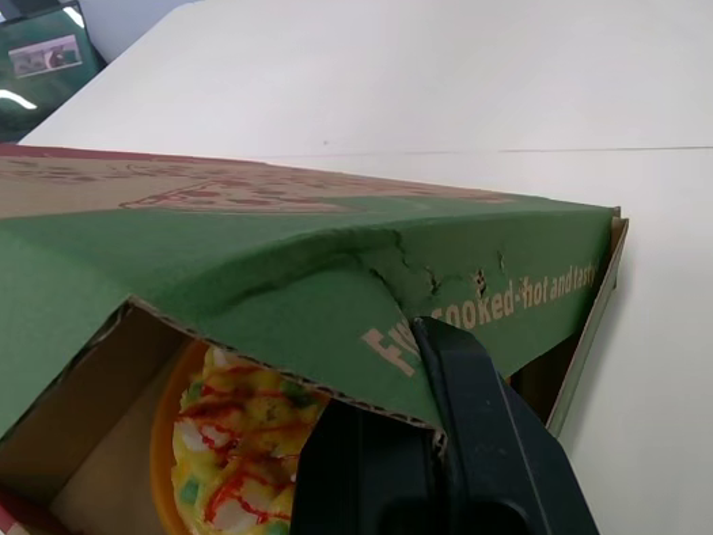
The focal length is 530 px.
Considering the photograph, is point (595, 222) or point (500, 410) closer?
point (500, 410)

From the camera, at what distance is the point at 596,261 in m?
0.212

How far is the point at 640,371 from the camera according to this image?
0.689 feet

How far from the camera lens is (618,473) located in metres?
0.188

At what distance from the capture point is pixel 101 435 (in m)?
0.285

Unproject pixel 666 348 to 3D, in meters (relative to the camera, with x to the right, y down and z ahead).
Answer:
(0.127, 0.033, 0.212)

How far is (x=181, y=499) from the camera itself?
22.9 cm

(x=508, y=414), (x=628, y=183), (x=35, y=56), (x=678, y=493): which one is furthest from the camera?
(x=35, y=56)

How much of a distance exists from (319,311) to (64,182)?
7.5cm

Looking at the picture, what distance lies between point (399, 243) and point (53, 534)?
0.236 meters

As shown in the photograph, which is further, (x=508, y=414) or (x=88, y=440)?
(x=88, y=440)

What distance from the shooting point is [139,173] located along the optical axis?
0.149m

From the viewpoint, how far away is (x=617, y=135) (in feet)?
1.009

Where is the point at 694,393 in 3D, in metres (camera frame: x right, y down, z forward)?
(0.130, 0.048, 0.198)

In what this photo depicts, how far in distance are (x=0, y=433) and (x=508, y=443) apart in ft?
0.190

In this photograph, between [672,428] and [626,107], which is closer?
[672,428]

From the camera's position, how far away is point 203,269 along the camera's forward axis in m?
0.059

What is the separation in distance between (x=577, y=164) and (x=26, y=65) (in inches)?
46.80

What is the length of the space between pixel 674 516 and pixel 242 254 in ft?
0.608

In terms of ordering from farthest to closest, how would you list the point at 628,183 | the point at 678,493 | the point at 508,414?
the point at 628,183 > the point at 678,493 > the point at 508,414

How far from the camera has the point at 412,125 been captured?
1.283ft

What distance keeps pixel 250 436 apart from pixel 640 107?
0.290m

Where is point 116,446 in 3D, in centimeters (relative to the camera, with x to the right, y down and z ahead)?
(-12.8, 9.6, 28.0)
